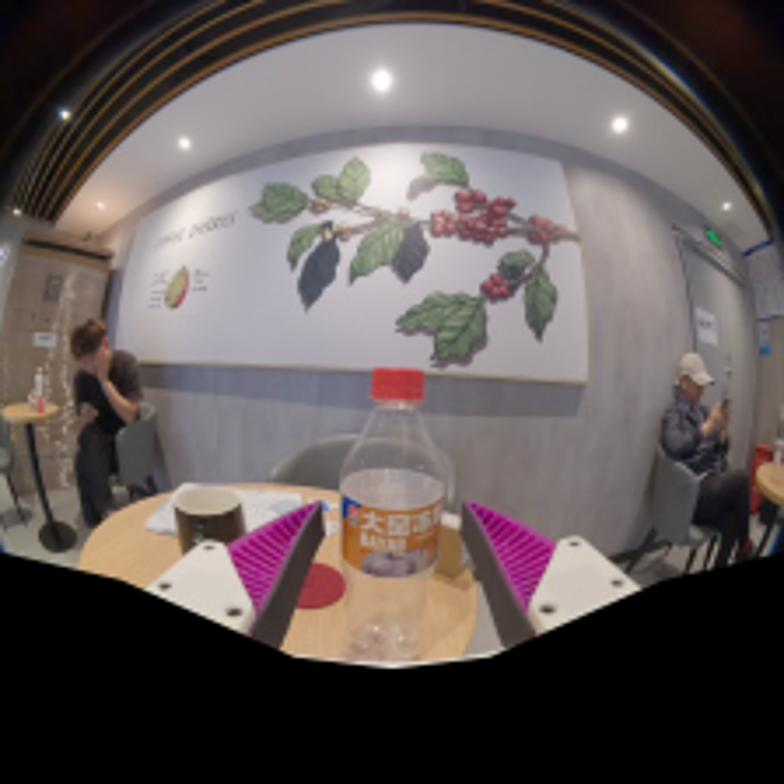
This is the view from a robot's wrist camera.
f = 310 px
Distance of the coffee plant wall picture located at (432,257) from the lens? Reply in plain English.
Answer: The distance between the lens and the coffee plant wall picture located at (432,257) is 49 inches.
